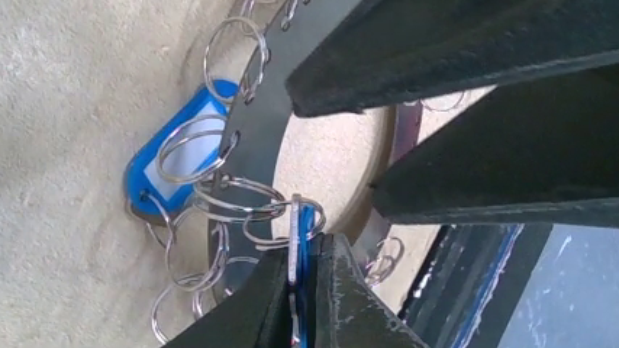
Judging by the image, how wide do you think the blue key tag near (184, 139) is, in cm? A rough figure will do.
around 2 centimetres

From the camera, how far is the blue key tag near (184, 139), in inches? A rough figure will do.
around 7 inches

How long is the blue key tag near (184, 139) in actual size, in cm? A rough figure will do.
around 4 centimetres

